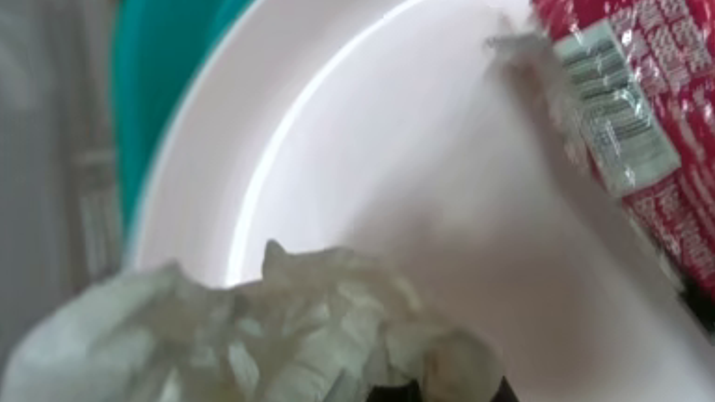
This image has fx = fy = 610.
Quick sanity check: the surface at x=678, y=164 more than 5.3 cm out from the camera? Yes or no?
yes
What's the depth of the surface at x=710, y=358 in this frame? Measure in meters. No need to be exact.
The surface at x=710, y=358 sits about 0.11 m away.
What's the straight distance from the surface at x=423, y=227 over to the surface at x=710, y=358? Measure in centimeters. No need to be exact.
Roughly 6 cm.
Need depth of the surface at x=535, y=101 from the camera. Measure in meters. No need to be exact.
0.12 m from the camera.
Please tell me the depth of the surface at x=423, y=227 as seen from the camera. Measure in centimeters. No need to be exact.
The camera is 13 cm from the surface at x=423, y=227.
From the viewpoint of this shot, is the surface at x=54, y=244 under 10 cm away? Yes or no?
no
